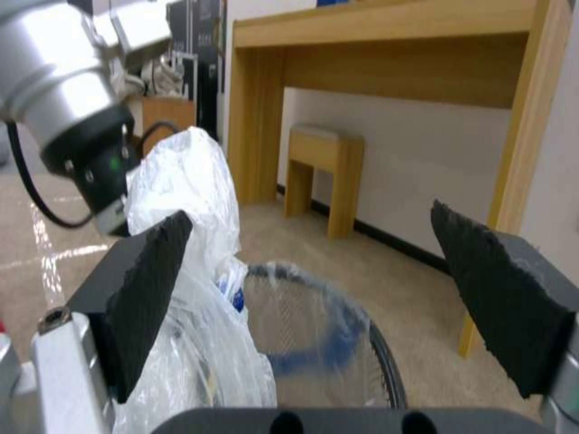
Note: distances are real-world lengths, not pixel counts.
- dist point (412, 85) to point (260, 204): 1.00m
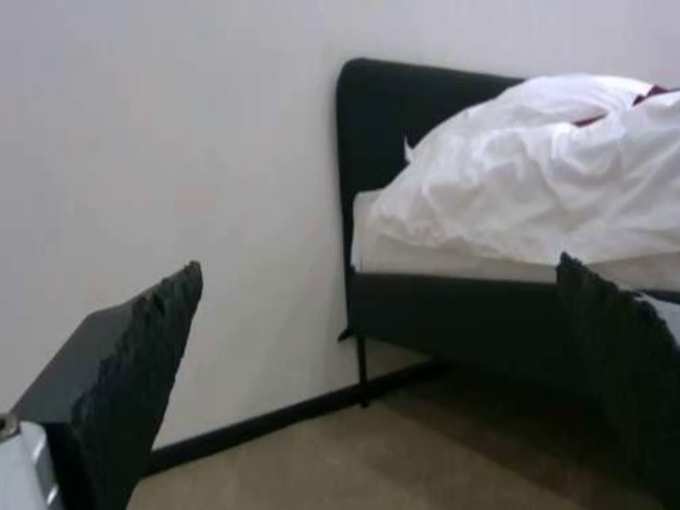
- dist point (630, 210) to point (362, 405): 0.87m
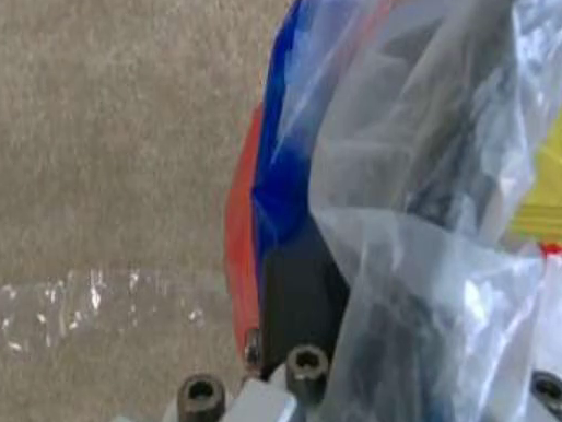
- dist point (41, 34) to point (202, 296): 0.22m
